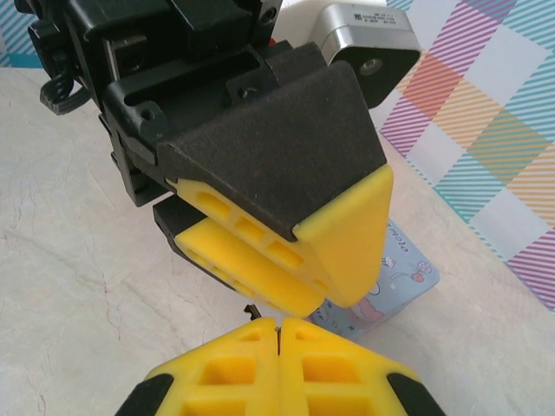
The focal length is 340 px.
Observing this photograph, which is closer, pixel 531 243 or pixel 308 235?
pixel 308 235

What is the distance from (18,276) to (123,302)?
10.0cm

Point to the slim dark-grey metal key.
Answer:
(252, 309)

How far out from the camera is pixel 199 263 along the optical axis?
146mm

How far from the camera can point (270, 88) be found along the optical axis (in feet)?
0.309

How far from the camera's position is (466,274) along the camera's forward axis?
0.494m

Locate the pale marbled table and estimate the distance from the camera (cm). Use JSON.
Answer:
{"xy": [69, 260], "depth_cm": 34.6}

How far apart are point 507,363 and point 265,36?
0.479 m

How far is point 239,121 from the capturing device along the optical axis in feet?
0.265

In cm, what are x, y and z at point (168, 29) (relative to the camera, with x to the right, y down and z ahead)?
(-2.7, -4.6, 8.7)

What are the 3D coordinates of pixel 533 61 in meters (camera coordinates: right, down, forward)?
(0.373, -0.211, 0.484)

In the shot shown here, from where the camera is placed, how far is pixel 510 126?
1.708ft

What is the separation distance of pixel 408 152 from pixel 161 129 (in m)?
0.679

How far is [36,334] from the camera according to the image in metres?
0.293

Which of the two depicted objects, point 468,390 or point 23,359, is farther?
point 468,390

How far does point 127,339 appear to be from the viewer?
311mm

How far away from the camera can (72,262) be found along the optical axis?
345mm

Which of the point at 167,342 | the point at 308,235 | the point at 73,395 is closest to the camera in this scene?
the point at 308,235

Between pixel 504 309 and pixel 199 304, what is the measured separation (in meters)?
0.414

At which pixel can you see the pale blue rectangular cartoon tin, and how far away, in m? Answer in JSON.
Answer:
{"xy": [403, 273], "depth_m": 0.356}
